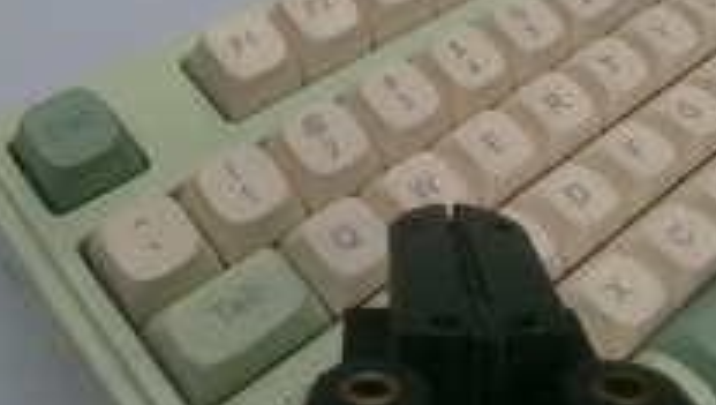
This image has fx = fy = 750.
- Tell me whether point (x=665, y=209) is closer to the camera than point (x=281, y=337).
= no
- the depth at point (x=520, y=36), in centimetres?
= 16.4
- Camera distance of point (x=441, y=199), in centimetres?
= 14.2
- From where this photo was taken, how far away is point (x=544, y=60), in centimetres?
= 16.6
